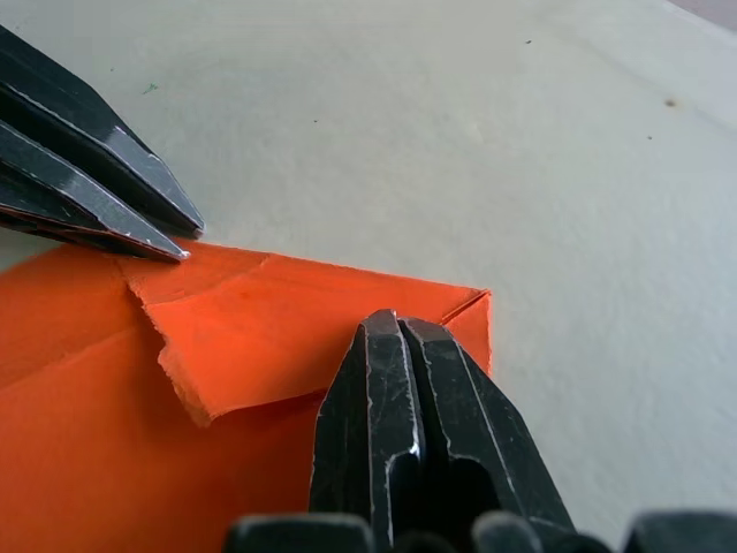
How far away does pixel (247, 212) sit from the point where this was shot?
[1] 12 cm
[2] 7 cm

[1] 12 cm

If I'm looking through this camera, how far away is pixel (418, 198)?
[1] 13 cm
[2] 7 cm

[1] 13 cm

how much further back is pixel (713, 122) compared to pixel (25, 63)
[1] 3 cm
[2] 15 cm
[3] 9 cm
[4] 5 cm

[4] 5 cm

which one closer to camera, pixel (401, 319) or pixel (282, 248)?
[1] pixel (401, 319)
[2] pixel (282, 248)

[1] pixel (401, 319)

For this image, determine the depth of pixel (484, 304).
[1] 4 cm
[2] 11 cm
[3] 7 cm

[2] 11 cm

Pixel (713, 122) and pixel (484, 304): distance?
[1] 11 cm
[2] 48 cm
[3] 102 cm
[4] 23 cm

[1] 11 cm

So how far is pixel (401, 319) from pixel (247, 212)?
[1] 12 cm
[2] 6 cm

[2] 6 cm

